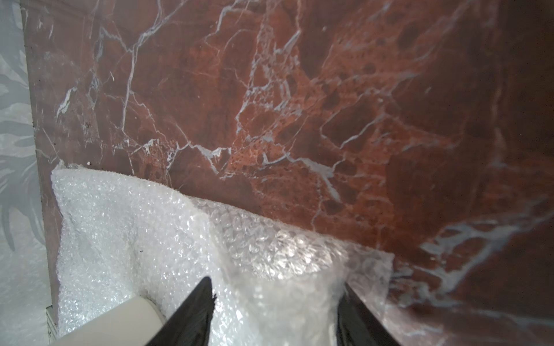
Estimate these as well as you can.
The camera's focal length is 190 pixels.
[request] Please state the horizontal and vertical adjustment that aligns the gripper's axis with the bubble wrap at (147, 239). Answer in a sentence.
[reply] The alignment correction needed for the bubble wrap at (147, 239) in the gripper's frame is 12.4 cm left and 5.3 cm down.
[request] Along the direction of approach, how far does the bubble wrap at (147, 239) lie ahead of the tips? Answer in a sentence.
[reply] Projected onto the approach axis, the distance from the fingertips to the bubble wrap at (147, 239) comes to 8.3 cm.
